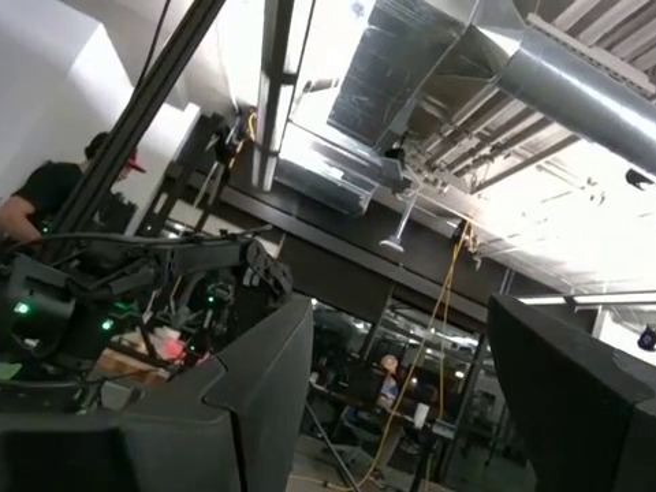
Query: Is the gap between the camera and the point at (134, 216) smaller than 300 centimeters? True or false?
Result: false
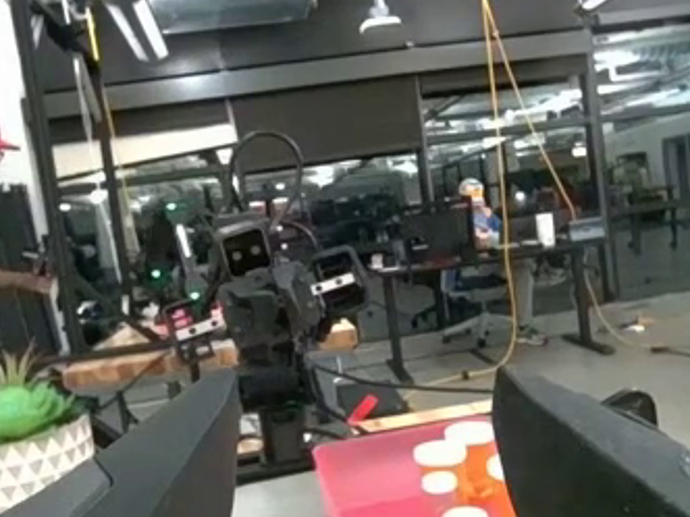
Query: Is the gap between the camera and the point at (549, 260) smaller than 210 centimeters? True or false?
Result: false
